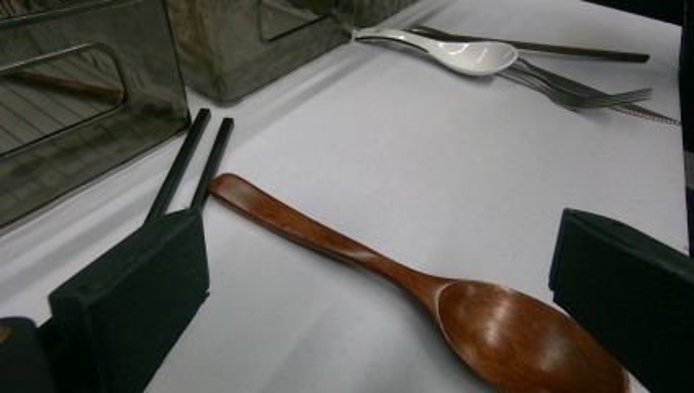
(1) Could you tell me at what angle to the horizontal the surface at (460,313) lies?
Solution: 14 deg
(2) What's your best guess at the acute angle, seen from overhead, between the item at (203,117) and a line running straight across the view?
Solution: 88 deg
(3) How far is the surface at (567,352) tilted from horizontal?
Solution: 13 deg
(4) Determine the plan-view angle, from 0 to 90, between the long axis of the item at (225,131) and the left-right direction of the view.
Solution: 90 deg
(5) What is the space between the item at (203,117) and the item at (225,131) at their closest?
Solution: 9 millimeters
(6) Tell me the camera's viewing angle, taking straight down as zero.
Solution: 43 deg
